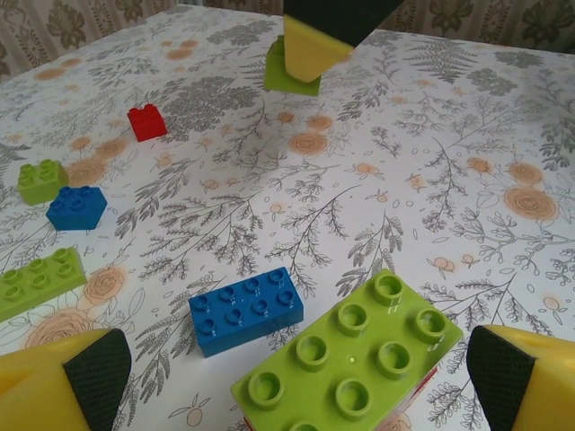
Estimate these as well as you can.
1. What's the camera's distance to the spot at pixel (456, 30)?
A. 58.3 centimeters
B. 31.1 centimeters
A
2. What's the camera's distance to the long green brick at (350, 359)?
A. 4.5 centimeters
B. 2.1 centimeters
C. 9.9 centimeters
C
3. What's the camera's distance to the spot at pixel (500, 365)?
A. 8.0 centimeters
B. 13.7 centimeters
A
